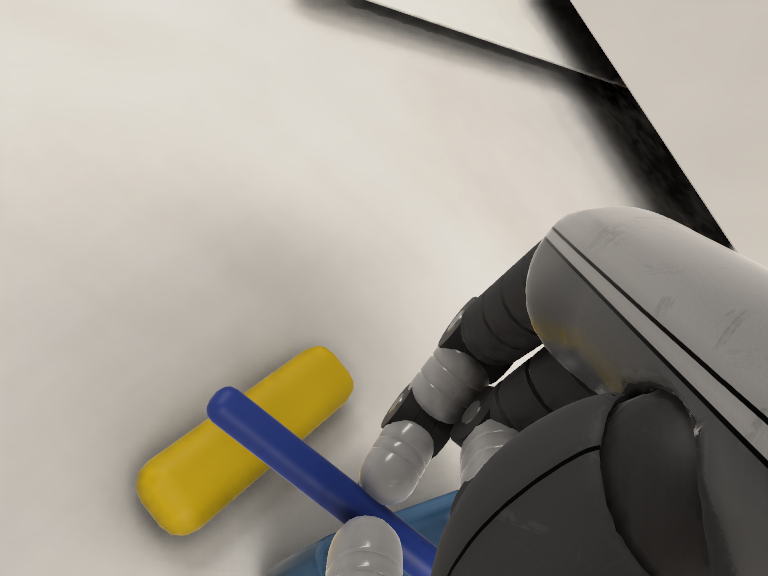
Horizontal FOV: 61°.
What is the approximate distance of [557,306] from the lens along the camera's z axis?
0.143 m

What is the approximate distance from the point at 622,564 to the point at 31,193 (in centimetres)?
30.6

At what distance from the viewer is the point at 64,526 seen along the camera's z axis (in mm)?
244

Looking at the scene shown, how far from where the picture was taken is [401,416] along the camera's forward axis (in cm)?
22.5

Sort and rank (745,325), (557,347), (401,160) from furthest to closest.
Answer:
(401,160) > (557,347) > (745,325)

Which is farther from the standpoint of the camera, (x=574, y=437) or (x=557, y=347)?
(x=557, y=347)

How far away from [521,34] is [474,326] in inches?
23.42

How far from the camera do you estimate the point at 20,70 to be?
344 mm

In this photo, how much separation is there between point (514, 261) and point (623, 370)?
0.405 meters

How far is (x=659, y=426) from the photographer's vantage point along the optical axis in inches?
3.81

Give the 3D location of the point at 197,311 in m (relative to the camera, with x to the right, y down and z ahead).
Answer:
(-0.093, 0.012, 0.326)

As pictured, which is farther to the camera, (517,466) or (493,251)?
(493,251)

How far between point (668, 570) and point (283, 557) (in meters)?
0.223

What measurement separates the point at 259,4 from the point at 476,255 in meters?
0.254

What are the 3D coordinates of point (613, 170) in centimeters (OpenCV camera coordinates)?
(25.2, -12.9, 72.2)

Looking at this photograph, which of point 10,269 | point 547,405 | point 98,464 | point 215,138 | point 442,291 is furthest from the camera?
point 442,291

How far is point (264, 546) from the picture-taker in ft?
0.927

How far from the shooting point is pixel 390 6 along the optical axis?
1.888 feet

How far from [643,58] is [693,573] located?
66.4 cm

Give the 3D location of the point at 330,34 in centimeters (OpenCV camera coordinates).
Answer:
(-4.4, -20.8, 53.8)

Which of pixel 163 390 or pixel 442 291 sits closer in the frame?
pixel 163 390

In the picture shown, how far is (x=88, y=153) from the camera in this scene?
0.340m

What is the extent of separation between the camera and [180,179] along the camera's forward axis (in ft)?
1.199
